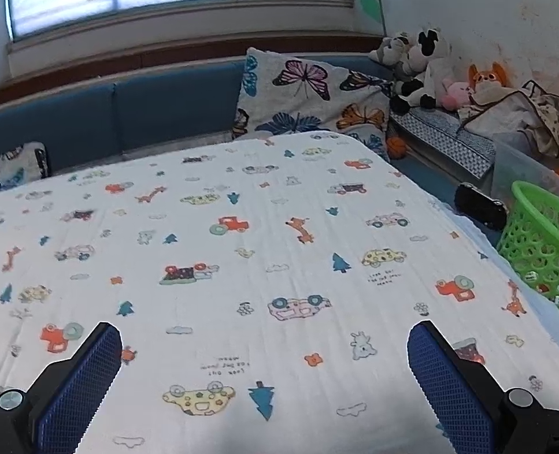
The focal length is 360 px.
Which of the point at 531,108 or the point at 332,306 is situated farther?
the point at 531,108

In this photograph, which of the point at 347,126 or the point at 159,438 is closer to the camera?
the point at 159,438

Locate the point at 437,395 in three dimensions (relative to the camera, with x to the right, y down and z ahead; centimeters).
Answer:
(4.4, 4.6, 8.3)

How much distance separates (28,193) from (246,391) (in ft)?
1.672

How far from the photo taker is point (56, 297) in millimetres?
303

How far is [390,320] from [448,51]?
1.351 metres

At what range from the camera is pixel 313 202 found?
0.447 m

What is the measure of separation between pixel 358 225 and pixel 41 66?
6.537 ft

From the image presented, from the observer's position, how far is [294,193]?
0.467 m

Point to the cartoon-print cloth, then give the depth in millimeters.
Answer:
(206, 266), 346 millimeters

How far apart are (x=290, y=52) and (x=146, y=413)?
1.628 metres

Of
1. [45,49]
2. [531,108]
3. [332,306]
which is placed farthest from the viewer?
[45,49]

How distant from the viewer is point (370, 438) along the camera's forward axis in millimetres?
198

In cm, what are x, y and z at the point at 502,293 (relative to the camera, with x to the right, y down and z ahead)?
(21.9, 6.4, 29.6)

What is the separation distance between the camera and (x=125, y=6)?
1.581 metres

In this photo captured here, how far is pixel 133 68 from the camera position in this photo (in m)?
1.361

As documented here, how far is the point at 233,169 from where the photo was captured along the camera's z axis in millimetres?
533

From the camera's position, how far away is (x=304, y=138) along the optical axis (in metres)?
0.641
